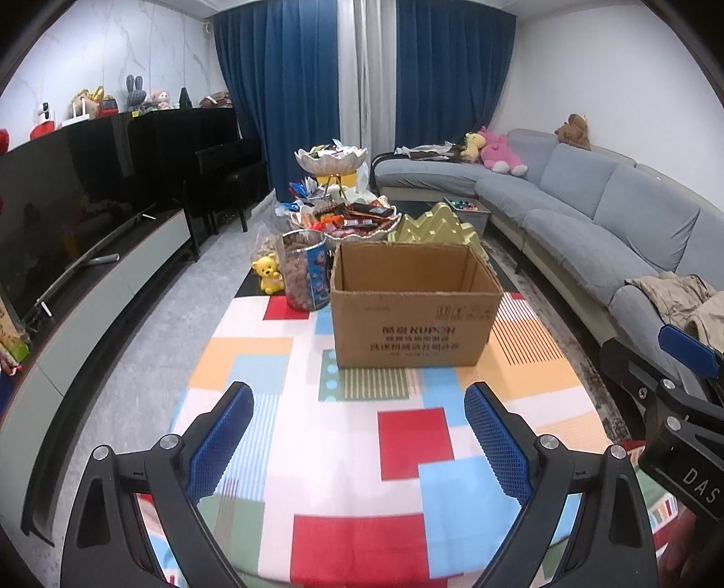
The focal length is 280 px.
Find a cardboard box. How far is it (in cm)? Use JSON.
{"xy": [408, 305], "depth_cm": 35.3}
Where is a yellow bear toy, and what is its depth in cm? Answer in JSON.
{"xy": [265, 266], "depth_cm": 57.7}
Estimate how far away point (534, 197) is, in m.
1.353
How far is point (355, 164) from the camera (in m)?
0.646
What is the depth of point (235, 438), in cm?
8.9
